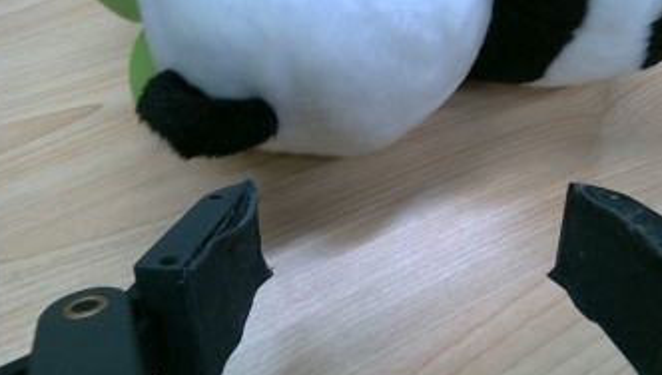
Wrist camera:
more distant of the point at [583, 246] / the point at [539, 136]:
the point at [539, 136]
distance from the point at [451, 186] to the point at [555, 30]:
6.7 cm
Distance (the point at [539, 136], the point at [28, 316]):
20.5 cm
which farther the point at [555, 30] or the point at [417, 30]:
the point at [555, 30]
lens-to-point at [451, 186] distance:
17.3 cm
